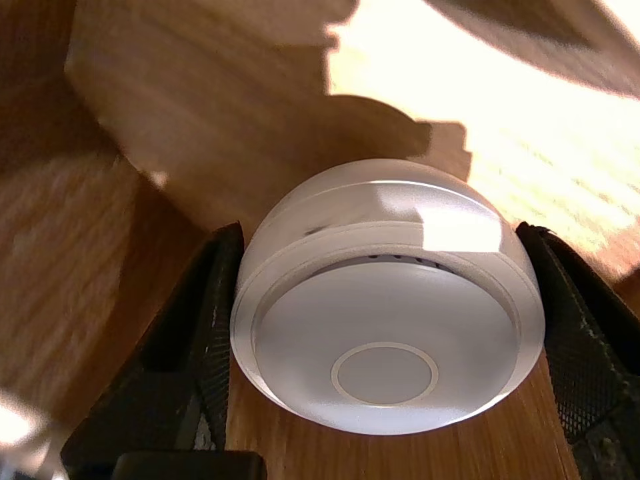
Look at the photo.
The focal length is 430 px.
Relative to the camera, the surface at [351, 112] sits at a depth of 7 in.
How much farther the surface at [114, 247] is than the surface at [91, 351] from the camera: 1 in.
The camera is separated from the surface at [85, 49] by 7 in.
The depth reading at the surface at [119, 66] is 7 in.
